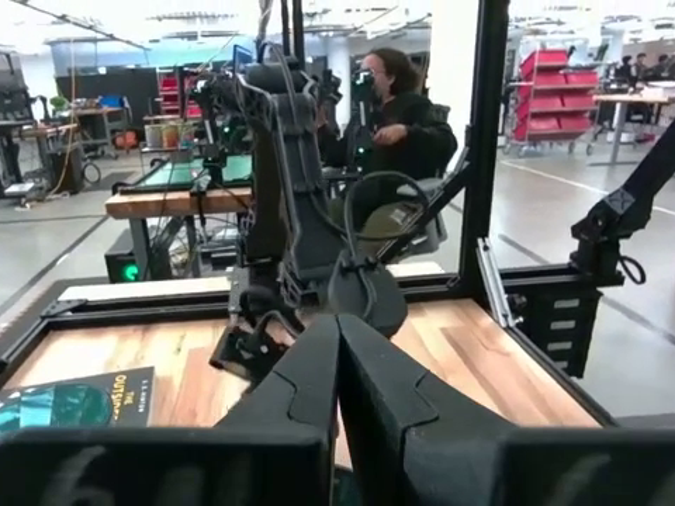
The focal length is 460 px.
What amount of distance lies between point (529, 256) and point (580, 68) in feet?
11.265

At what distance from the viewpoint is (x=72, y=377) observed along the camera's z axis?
1.927 feet

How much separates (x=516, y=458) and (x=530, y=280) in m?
0.850

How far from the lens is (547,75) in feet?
17.495

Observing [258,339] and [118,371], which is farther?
[118,371]

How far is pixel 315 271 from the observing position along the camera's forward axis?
0.440 meters

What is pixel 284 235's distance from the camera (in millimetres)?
713

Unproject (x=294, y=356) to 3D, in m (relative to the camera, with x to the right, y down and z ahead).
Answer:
(-0.008, 0.018, 0.078)

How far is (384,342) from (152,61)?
5.453 m

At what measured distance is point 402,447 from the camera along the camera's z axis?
0.200ft

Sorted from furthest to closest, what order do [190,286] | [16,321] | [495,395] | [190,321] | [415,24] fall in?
[415,24]
[16,321]
[190,286]
[190,321]
[495,395]

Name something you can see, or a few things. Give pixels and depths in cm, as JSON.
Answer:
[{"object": "table", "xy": [177, 204], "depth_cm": 165.2}]

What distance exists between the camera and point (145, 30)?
4.543 m

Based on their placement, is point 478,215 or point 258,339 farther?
point 478,215

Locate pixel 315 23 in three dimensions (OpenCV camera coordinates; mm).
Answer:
(-225, -2287, 4533)

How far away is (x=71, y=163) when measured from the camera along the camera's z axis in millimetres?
4847

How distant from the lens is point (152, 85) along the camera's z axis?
15.715 ft

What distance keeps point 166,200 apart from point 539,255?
236.6cm
